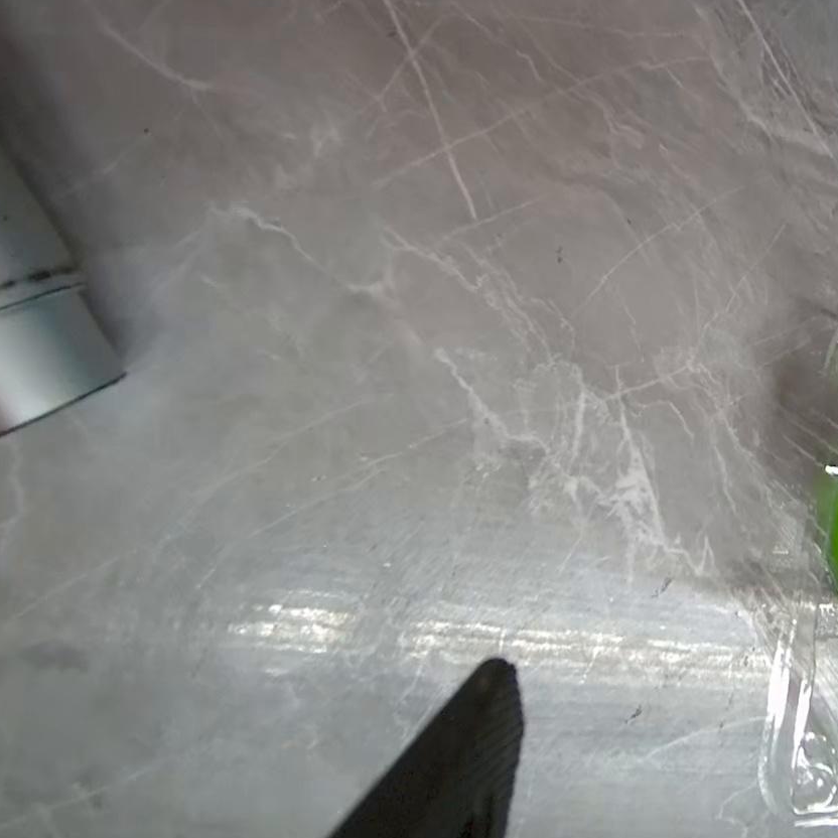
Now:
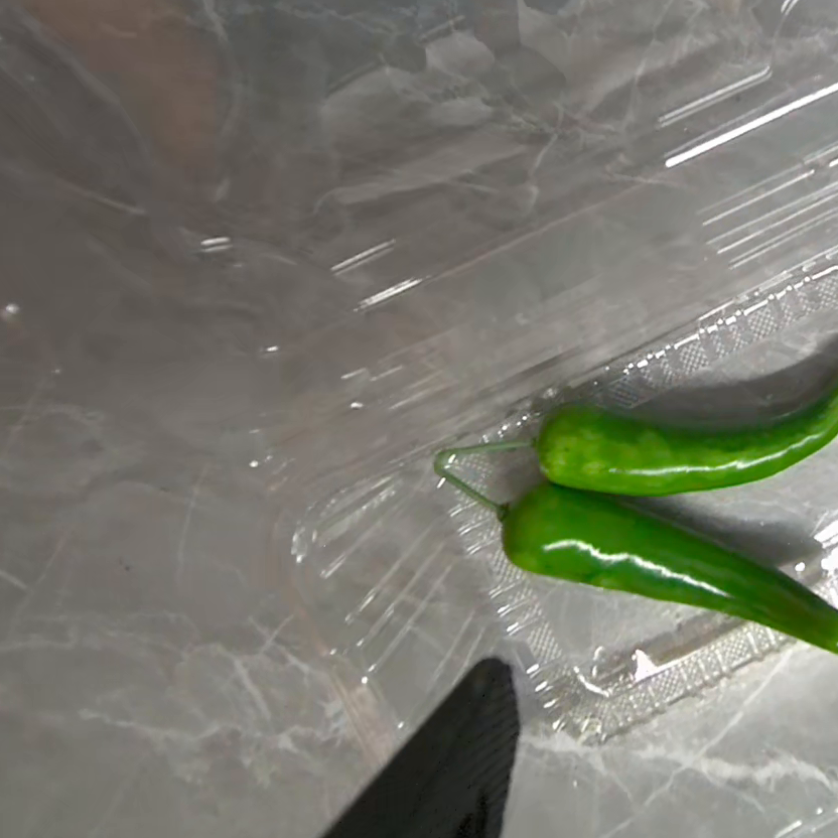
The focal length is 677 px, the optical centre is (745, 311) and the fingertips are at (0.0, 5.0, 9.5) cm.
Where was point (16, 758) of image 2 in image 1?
[356, 352]
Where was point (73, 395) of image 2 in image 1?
[616, 99]
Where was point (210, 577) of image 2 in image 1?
[611, 312]
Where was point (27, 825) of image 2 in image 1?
[319, 418]
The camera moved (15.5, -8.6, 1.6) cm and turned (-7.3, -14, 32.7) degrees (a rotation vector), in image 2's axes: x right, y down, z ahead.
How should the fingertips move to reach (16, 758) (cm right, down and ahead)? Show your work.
In image 1: (356, 352)
Lens distortion: small
With the camera's turn undone = (356, 352) rotated by (7.3, 14, -32.7) degrees = (599, 409)
Shift in x = 599 - 16 = 583 px
Pixels from centre = 599 - 745 = -146 px
Depth = (focal length * move right - pixels from centre * move ahead) / shift = (677 * 15.5 - (-146) * 1.6) / 583 = (10493.5 - (-233.6)) / 583 = 10727.1 / 583 = 18.4 cm
Right of the camera: about -19.9 cm
Down from the camera: about 11.4 cm
Offset = (right, down, depth) - fingertips = (-19.9, 11.4, 18.4) - (0.0, 5.0, 9.5) = (-19.9, 6.4, 8.9) cm
Would the fingertips close on that exact spot? no
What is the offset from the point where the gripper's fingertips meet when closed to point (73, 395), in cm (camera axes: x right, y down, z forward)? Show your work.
In image 1: (616, 99)
Lens distortion: small
With the camera's turn undone = (616, 99) rotated by (7.3, 14, -32.7) degrees = (654, 74)
Shift in x = 654 - 73 = 581 px
Pixels from centre = 654 - 745 = -91 px
Depth = (focal length * move right - pixels from centre * move ahead) / shift = (677 * 15.5 - (-91) * 1.6) / 581 = (10493.5 - (-145.6)) / 581 = 10639.1 / 581 = 18.3 cm
Right of the camera: about -18.2 cm
Down from the camera: about 2.1 cm
Offset = (right, down, depth) - fingertips = (-18.2, 2.1, 18.3) - (0.0, 5.0, 9.5) = (-18.2, -2.9, 8.8) cm
Would the fingertips close on that exact spot? no
